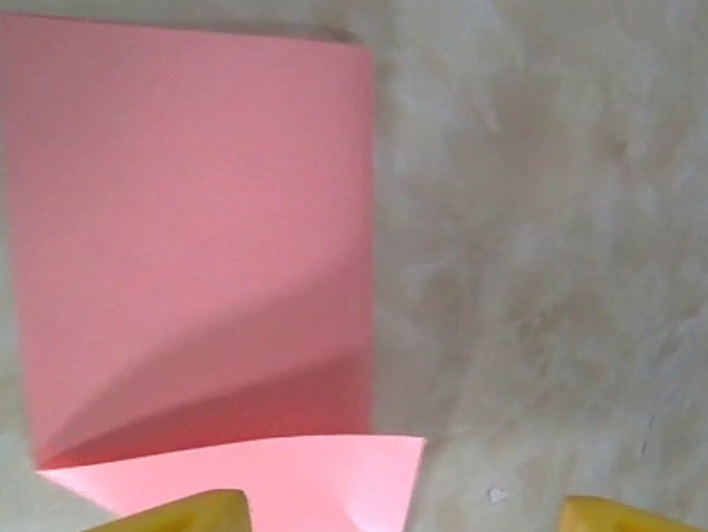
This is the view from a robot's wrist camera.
> Pick the farther one: the paper near column 188, row 240 or the surface at column 377, row 218.
The surface at column 377, row 218
> Is the surface at column 125, row 115 out past 0.33 m from the camera?
No
> Tell me which of the surface at column 213, row 31 and the surface at column 289, row 436 is more distant from the lens.
The surface at column 289, row 436
> Estimate the camera's range to the surface at column 473, row 175.
0.242 m
> the depth at the surface at column 163, row 461?
0.184 m
> I need the actual distance from the paper near column 188, row 240 to the surface at column 361, row 90, not the on-screen one.
0.069 m
> What depth does the camera see the surface at column 361, row 90 at?
0.208 m
> I need the actual distance from the surface at column 163, row 461 to the surface at column 473, row 175, not the on-screen one.
0.135 m
